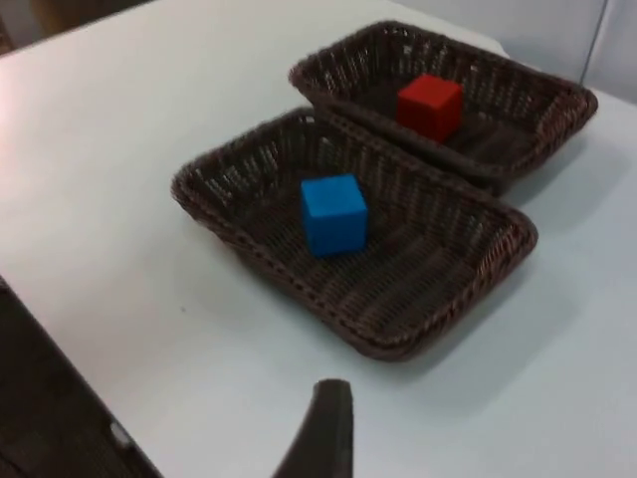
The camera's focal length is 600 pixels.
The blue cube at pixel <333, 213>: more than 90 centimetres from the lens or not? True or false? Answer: false
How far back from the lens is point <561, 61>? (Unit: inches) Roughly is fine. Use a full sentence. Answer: The distance between the lens and point <561, 61> is 32 inches.
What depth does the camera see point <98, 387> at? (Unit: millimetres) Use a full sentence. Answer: The distance from the camera to point <98, 387> is 474 millimetres.
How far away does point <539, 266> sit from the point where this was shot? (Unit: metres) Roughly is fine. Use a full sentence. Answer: Point <539, 266> appears at a camera distance of 0.55 metres.
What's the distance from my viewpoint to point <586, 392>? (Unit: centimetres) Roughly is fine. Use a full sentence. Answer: Measured from the camera, point <586, 392> is 46 centimetres away.
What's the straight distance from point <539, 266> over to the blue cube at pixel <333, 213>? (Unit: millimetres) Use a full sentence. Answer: The real-world distance between point <539, 266> and the blue cube at pixel <333, 213> is approximately 196 millimetres.
